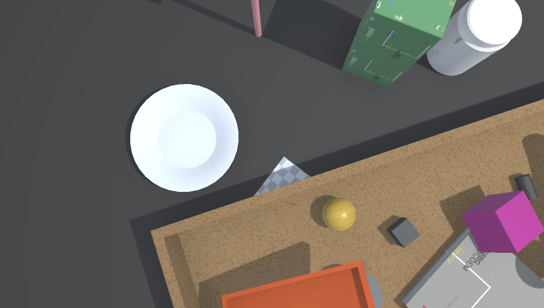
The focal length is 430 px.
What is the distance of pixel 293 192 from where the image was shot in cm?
50.4

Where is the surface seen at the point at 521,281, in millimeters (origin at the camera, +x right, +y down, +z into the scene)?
(316, 161, 542)

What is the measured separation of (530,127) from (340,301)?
0.357 meters

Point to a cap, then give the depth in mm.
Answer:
(527, 186), 555 mm

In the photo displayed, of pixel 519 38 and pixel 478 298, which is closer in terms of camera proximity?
pixel 478 298

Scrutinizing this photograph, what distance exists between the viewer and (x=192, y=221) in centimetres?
50.2

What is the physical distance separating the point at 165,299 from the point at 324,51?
0.400 metres

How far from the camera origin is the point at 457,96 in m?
0.588

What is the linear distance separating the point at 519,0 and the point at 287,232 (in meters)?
0.458

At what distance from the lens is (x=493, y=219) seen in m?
0.500

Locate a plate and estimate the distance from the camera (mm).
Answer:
(184,138), 582 mm

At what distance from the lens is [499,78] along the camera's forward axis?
58.9 centimetres

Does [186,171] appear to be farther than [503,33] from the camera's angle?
Yes

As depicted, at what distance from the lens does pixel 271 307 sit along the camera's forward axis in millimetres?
490

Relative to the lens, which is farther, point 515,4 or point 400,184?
point 400,184

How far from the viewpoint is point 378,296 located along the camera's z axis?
1.688ft

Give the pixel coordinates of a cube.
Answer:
[503,222]

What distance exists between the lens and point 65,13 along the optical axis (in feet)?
1.978

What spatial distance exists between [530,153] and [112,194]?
0.568 metres

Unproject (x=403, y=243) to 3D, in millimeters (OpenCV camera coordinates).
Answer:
(167, 114, 543)
